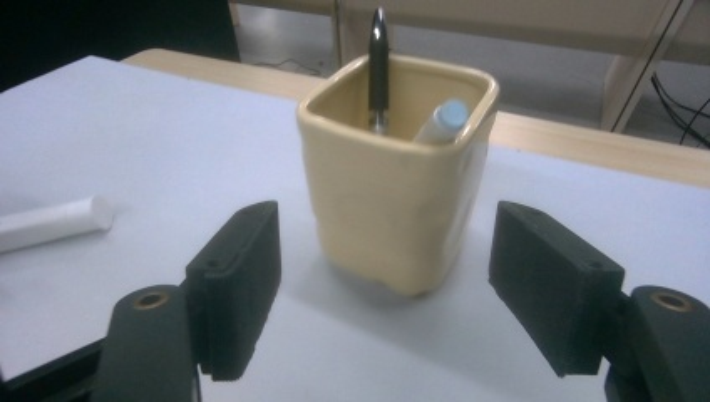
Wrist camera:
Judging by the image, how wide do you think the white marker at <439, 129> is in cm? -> 1.3
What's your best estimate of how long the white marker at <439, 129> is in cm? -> 1.9
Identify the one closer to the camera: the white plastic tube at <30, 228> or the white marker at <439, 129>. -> white marker
